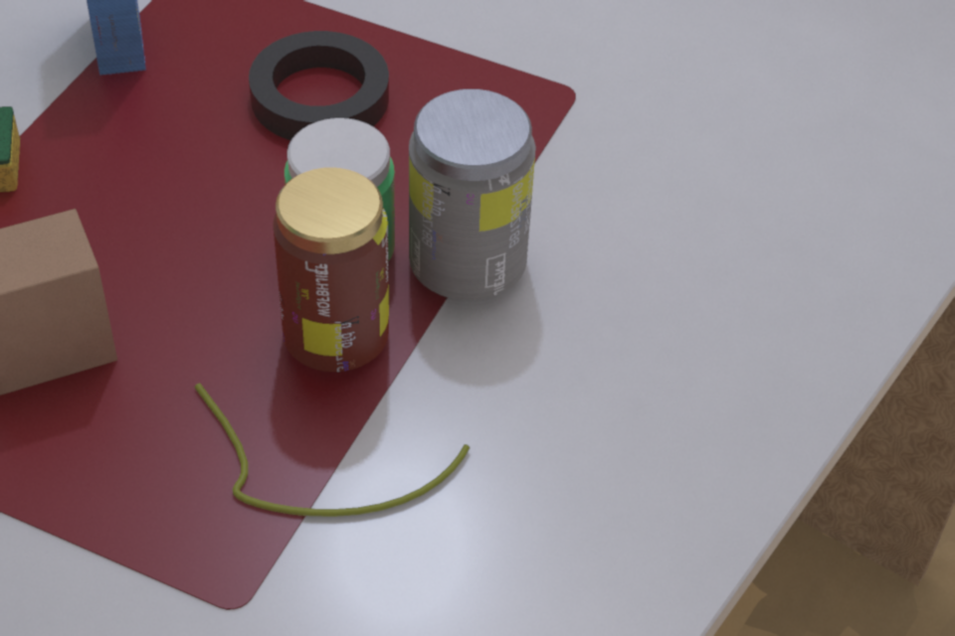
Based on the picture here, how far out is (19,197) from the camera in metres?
1.290

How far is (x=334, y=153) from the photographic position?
1.186 m

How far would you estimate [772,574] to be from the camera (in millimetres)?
2187

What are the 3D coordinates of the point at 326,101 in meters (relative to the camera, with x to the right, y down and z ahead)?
(-0.125, -0.179, 1.374)

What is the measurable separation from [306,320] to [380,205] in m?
0.100

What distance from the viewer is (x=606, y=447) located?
1149 mm

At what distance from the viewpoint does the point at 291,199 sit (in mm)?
1104

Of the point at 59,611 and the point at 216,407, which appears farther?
the point at 216,407

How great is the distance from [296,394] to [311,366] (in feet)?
0.075

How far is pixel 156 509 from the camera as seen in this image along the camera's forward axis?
110.1cm

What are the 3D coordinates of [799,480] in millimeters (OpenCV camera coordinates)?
(220, 111, 1135)

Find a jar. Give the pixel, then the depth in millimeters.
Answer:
(332,268), 1096 millimeters

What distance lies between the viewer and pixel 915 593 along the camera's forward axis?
2.175m

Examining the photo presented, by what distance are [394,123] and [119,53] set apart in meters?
0.236

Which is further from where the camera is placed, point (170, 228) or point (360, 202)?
point (170, 228)

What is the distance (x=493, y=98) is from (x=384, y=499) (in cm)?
29.3

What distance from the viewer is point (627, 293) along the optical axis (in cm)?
124.5

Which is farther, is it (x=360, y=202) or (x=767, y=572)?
(x=767, y=572)
